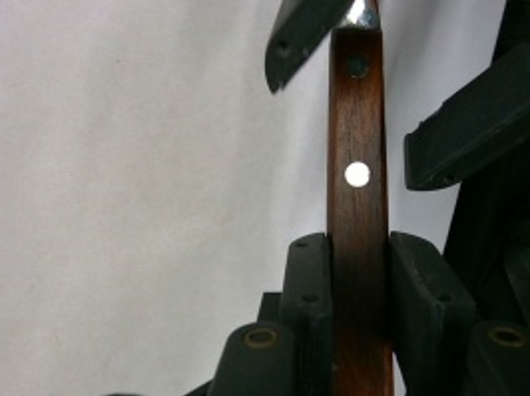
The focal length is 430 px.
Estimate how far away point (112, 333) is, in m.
0.143
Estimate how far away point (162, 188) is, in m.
0.147
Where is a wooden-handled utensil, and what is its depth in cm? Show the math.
Location: (359, 247)
Endpoints: (327, 220), (387, 219)
Size in pixels = √((387 − 327)² + (220 − 219)²) = 60 px
Real size ≈ 1.2 cm
Distance from the camera = focal length × real size ÷ size in pixels = 430 × 1.2 ÷ 60 = 8.6 cm
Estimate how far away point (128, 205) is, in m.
0.145
